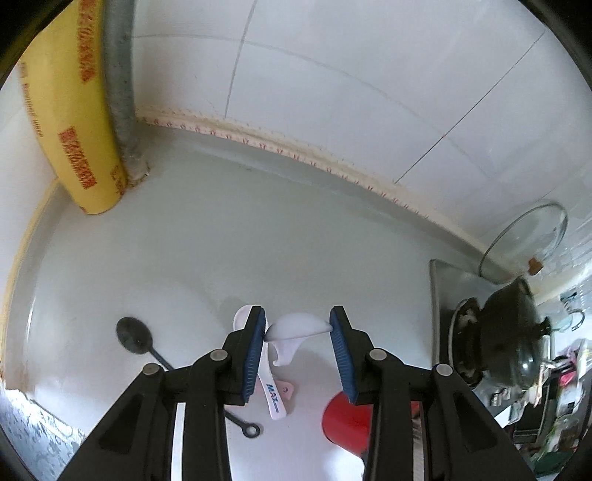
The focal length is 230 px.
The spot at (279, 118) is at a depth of 305mm.
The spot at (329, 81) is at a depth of 238mm.
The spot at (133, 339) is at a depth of 196mm.
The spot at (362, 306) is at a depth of 318mm.
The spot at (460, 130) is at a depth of 242mm.
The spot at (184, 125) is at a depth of 304mm.
